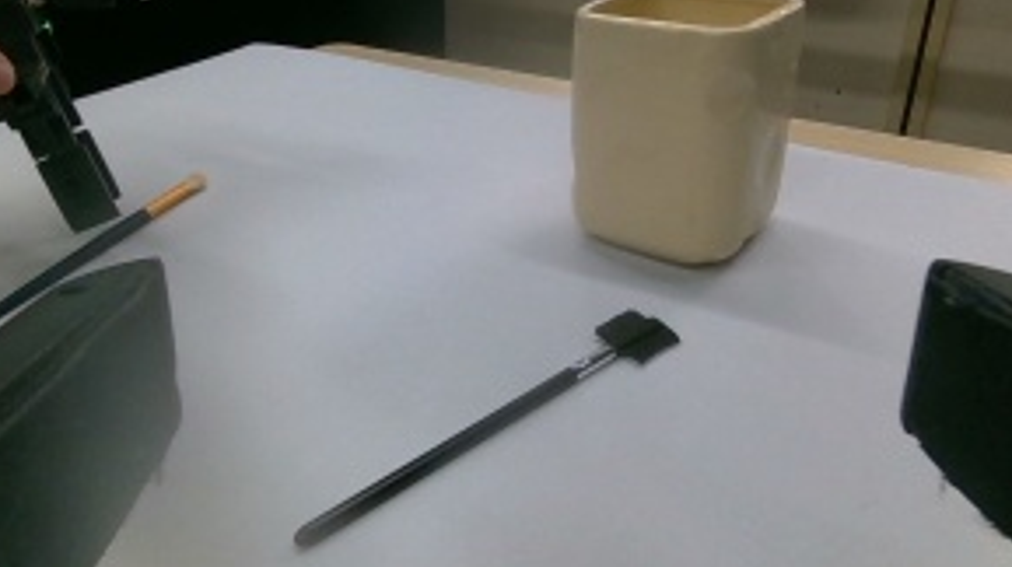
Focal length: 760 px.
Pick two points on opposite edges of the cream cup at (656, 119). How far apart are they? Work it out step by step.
Actual size ~ 9.8 cm
Edge pixels: (571, 110), (787, 134)
Size in pixels = sqrt((787 - 571)**2 + (134 - 110)**2) = 217 px
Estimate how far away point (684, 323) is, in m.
0.31
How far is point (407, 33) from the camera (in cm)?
154.5
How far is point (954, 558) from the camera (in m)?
0.21
